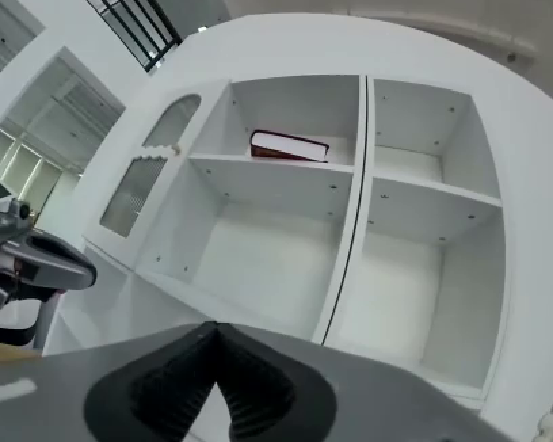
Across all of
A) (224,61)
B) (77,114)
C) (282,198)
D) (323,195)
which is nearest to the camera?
(323,195)

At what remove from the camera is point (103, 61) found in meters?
0.946

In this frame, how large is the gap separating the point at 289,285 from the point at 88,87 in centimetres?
205.4

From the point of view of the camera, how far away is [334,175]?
39.8cm

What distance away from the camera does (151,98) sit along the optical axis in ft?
3.854

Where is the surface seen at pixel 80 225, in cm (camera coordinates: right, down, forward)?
(-106.5, 2.3, 79.7)

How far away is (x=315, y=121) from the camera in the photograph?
66.3 centimetres

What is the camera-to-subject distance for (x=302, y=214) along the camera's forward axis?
601 mm

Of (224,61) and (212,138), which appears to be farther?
(224,61)

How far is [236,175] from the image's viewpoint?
1.652 ft

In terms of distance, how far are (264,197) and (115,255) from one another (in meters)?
0.427

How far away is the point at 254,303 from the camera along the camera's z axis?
53.8cm

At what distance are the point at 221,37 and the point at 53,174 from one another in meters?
4.813

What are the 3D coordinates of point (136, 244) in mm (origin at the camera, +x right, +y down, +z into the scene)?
(-321, 56, 398)

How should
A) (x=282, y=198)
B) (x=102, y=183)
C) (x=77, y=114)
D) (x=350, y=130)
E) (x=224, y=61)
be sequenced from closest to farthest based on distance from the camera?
(x=282, y=198)
(x=350, y=130)
(x=102, y=183)
(x=224, y=61)
(x=77, y=114)

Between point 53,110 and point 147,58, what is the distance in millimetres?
1411

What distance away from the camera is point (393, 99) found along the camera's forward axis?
1.625 ft

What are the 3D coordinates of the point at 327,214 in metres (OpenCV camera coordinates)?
(0.134, -0.016, 0.555)

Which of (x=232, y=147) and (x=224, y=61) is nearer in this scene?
(x=232, y=147)

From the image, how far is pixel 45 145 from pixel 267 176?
4974mm

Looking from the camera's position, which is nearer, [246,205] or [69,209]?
[246,205]

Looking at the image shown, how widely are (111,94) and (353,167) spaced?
182.3 centimetres

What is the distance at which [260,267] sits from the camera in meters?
0.573
